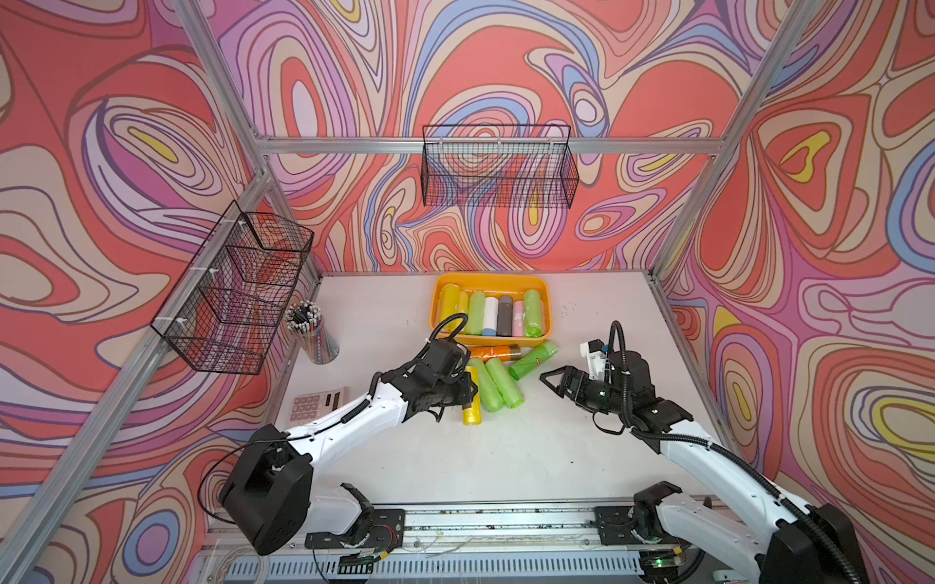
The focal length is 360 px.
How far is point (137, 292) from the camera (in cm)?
59.6
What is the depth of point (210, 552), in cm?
72.5
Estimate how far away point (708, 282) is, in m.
0.998
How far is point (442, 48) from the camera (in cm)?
77.5
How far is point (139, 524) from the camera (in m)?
0.593
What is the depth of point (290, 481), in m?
0.406
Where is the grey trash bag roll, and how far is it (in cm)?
(505, 305), 108.7 cm
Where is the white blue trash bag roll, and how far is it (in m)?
(490, 326), 1.043 m
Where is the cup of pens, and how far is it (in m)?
(306, 323), 0.872 m
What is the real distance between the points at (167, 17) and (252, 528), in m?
0.894
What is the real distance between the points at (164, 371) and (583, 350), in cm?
81.9
